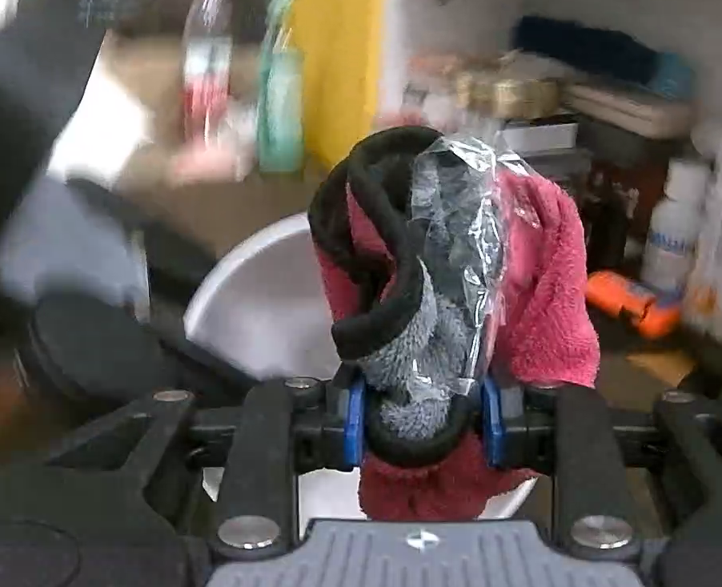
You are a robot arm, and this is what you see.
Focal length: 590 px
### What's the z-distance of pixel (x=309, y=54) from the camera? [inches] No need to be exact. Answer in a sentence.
Pixel (x=309, y=54) is at a depth of 23 in.

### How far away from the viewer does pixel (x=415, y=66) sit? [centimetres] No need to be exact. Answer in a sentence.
The camera is separated from pixel (x=415, y=66) by 47 cm.

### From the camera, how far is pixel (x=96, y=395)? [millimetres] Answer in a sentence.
The camera sees pixel (x=96, y=395) at a depth of 138 mm.

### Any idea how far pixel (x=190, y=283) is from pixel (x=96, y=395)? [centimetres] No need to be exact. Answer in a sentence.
Measured in 3D, the distance from pixel (x=190, y=283) to pixel (x=96, y=395) is 9 cm.

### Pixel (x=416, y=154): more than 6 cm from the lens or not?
Yep.

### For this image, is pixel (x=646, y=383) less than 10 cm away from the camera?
Nope.

